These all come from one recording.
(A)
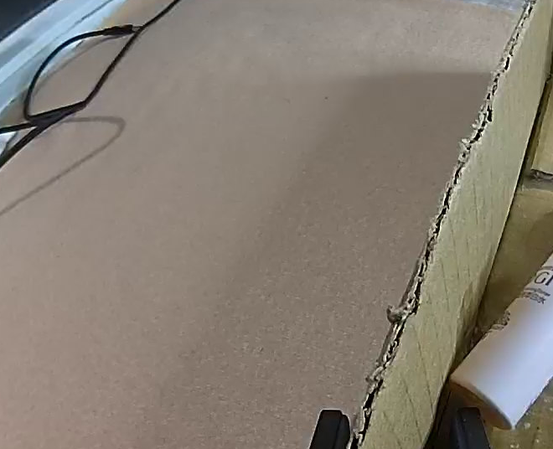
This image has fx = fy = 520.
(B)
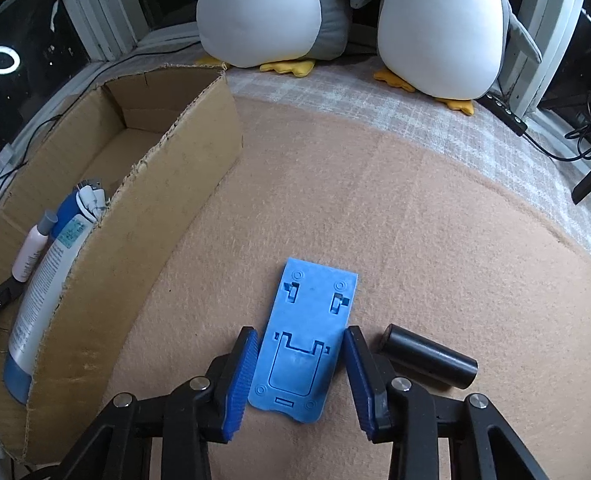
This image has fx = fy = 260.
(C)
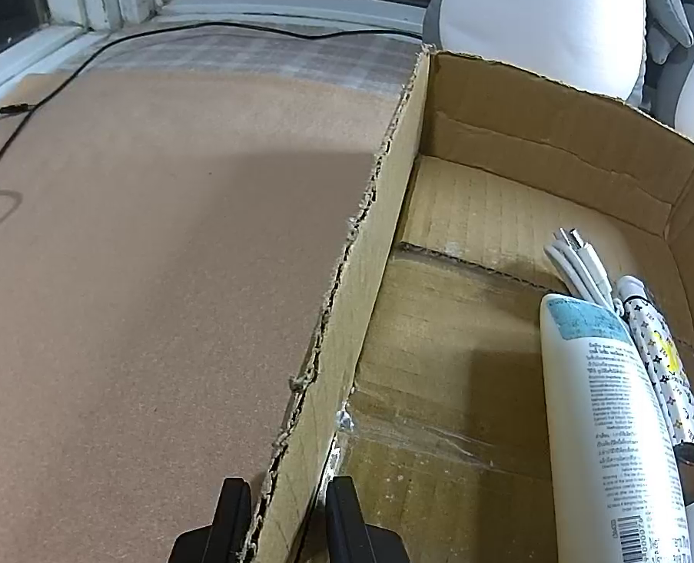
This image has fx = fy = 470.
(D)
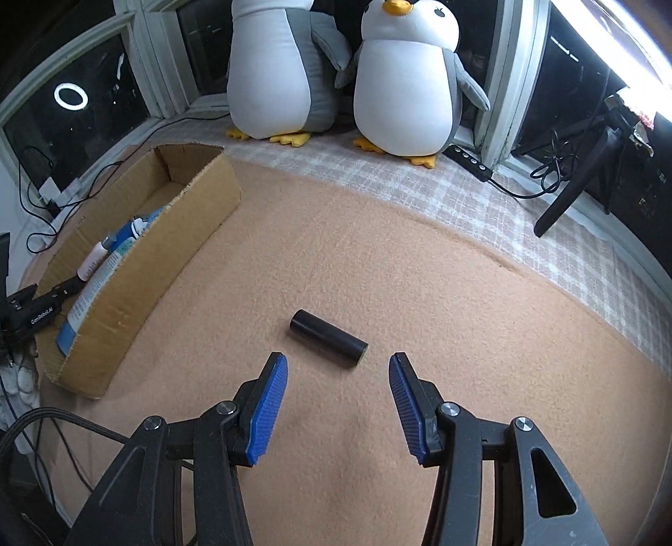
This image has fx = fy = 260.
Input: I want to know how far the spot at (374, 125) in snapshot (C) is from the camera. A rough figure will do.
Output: Roughly 28 cm from the viewpoint.
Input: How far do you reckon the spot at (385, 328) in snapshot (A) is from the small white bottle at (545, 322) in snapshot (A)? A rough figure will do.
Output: Close to 5 cm.
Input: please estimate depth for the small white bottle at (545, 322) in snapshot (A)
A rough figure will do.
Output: 11 cm from the camera.
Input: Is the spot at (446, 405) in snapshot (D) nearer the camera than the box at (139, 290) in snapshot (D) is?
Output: yes
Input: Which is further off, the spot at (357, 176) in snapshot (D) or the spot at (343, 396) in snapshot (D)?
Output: That's the spot at (357, 176) in snapshot (D).
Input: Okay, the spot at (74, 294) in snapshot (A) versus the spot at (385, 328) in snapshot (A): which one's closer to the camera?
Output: The spot at (385, 328) in snapshot (A) is closer to the camera.
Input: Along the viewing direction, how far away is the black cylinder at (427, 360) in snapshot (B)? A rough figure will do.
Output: 10 cm or so.
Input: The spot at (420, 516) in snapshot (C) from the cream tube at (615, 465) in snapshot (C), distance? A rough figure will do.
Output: roughly 6 cm
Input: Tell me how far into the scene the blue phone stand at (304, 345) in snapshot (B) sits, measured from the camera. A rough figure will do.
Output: About 11 cm.
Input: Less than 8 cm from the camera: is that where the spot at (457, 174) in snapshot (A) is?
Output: no
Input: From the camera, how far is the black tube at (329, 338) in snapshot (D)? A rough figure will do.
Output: I'd say 16 cm.
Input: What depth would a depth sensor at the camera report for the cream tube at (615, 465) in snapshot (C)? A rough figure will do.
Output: Depth: 11 cm.
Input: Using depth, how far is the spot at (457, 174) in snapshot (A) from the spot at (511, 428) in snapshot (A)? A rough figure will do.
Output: Somewhere around 6 cm.
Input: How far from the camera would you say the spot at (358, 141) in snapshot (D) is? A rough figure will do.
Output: 29 cm or so.
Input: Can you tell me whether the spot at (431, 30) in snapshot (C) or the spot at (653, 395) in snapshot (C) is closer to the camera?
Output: The spot at (653, 395) in snapshot (C) sits closer.
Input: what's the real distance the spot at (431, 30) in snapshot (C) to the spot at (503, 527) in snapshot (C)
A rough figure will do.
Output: Roughly 35 cm in a straight line.
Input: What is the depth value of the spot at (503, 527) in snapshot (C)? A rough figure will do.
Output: Somewhere near 12 cm.
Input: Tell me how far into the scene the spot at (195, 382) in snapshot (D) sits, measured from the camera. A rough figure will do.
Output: 16 cm, roughly.
